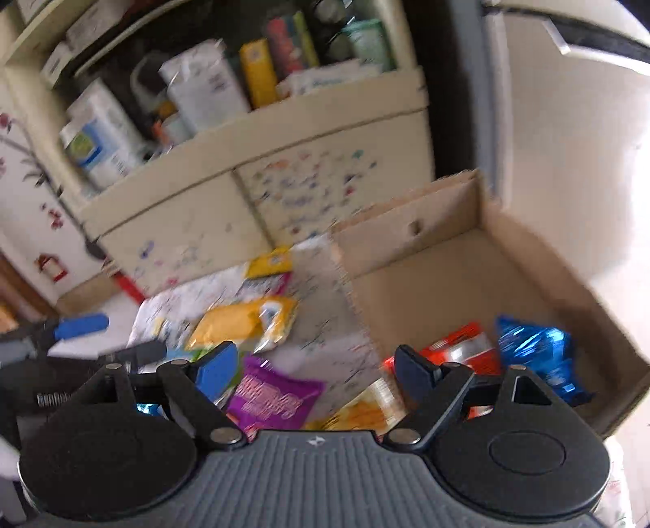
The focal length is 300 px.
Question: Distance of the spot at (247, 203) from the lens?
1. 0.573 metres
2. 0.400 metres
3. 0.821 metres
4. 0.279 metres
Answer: 2.

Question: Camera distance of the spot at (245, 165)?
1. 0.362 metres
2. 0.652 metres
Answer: 1.

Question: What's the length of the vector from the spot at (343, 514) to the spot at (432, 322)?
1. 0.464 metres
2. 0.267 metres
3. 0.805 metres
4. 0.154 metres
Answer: 2.

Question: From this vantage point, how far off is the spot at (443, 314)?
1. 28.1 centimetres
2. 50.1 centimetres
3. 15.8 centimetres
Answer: 1.

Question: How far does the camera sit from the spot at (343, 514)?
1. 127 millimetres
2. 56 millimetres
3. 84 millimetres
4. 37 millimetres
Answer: 4.

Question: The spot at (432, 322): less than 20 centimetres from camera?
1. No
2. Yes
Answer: 1.

